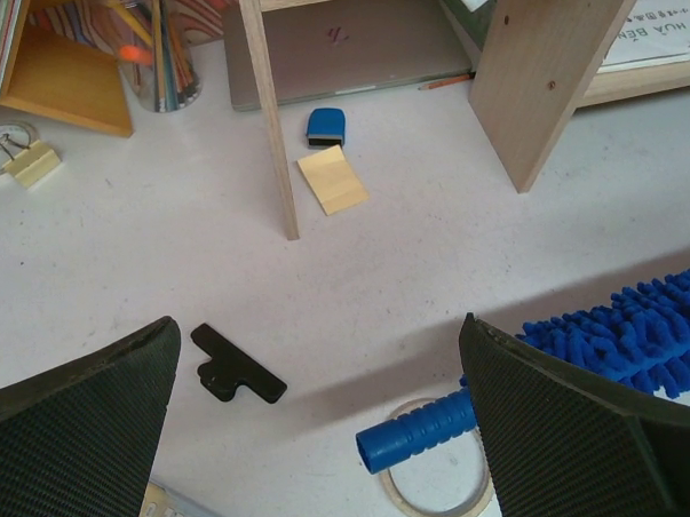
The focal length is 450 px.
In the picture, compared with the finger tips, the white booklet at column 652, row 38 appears higher.
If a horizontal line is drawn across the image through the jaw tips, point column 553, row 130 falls above it.
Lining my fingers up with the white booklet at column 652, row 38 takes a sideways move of 11.0 inches to the right.
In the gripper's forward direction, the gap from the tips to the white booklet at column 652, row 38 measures 12.2 inches.
